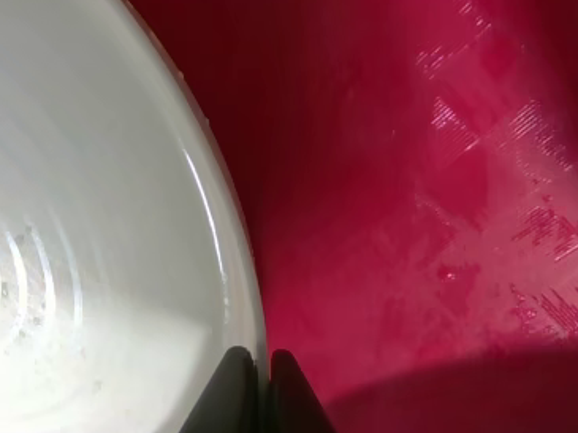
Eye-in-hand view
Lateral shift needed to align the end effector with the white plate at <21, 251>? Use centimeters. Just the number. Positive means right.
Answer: -5.3
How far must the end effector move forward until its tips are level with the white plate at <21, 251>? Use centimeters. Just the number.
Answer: 2.5
